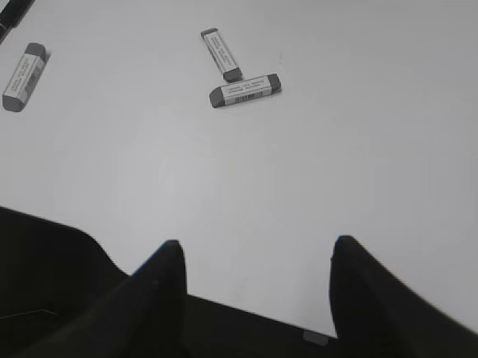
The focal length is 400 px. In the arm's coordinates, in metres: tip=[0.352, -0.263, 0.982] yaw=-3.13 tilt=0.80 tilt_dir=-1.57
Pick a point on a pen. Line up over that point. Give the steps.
Pen: at (11, 14)
Going straight down, the gripper lands at: (254, 313)
Error right in the picture ≈ -0.224 m
Error up in the picture ≈ 0.270 m
Picture right, in the arm's axes = (cos(yaw), sin(yaw)) = (cos(-3.13), sin(-3.13)) = (-1.000, -0.012)
Picture up, in the arm's axes = (-sin(yaw), cos(yaw)) = (0.012, -1.000)
Move = error right * picture right + error up * picture up = -0.224 * (-1.000, -0.012) + 0.270 * (0.012, -1.000) = (0.227, -0.267) m
Target = tip + move = (0.352, -0.263) + (0.227, -0.267) = (0.579, -0.530) m
Length of the move = sqrt(0.227^2 + (-0.267)^2) = 0.350 m
Lined up before the move (within 0.02 m)? 0.350 >= 0.02, so no
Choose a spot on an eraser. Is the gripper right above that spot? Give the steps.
Eraser: at (264, 86)
Going straight down, the gripper lands at: (254, 313)
Error right in the picture ≈ 0.011 m
Error up in the picture ≈ 0.195 m
Picture right, in the arm's axes = (cos(yaw), sin(yaw)) = (cos(-3.13), sin(-3.13)) = (-1.000, -0.012)
Picture up, in the arm's axes = (-sin(yaw), cos(yaw)) = (0.012, -1.000)
Move = error right * picture right + error up * picture up = 0.011 * (-1.000, -0.012) + 0.195 * (0.012, -1.000) = (-0.009, -0.195) m
Target = tip + move = (0.352, -0.263) + (-0.009, -0.195) = (0.343, -0.458) m
Length of the move = sqrt((-0.009)^2 + (-0.195)^2) = 0.195 m
Lined up (within 0.02 m)? 0.195 >= 0.02, so no
